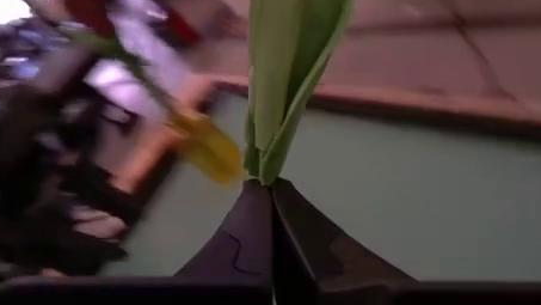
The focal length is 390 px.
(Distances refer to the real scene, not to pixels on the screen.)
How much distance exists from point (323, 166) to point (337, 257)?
399 mm

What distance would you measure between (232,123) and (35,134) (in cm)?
36.3

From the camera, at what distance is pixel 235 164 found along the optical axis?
1.775 ft

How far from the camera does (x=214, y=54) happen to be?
292.6 cm

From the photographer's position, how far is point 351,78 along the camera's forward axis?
1.88 m

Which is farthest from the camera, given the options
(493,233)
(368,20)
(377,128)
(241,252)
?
(368,20)

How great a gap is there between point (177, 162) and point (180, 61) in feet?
9.12

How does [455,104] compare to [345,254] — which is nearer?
[345,254]

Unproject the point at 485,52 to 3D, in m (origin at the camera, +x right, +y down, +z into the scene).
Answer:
(0.810, -0.383, 1.521)

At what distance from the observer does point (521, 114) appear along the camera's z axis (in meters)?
0.35

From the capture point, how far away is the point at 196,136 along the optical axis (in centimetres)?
50.1

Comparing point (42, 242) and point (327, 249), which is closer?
point (327, 249)

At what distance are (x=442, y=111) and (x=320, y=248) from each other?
37.0 cm

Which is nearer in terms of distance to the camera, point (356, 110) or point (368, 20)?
point (356, 110)

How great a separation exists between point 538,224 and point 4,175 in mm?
392

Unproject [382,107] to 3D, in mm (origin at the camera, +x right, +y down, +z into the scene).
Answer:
(124, -52, 445)

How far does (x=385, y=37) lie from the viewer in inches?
74.98

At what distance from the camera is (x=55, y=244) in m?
0.28

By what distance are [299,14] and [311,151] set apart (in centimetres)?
38.3

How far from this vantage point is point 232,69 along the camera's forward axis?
8.577 feet

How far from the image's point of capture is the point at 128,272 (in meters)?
0.55

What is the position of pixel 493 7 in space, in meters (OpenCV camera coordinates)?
(0.905, -0.591, 1.624)

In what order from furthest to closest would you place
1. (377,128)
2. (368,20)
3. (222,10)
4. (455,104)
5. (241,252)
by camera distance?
(222,10), (368,20), (377,128), (455,104), (241,252)
